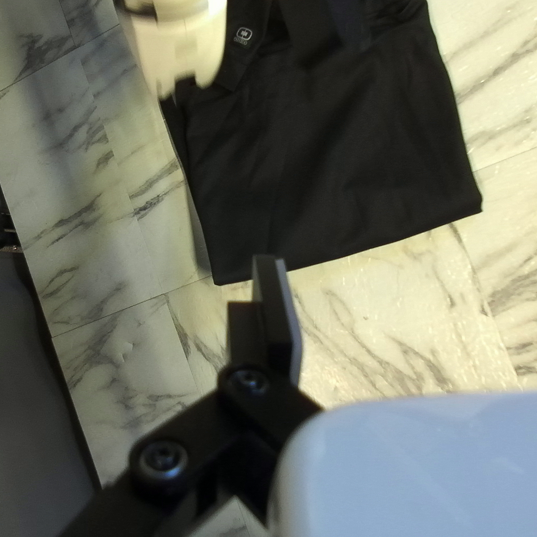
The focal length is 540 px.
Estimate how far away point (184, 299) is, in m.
0.601
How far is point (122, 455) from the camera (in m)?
0.627
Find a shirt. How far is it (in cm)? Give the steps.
Location: (335, 165)
Opposite edges: (180, 160), (449, 80)
Span in the image = √((449 - 180)² + (160 - 80)²) = 281 px
Real span ≈ 27.7 cm
Depth = focal length × real span / span in the image = 540 × 27.7 / 281 = 53.2 cm
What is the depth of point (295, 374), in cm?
11.1
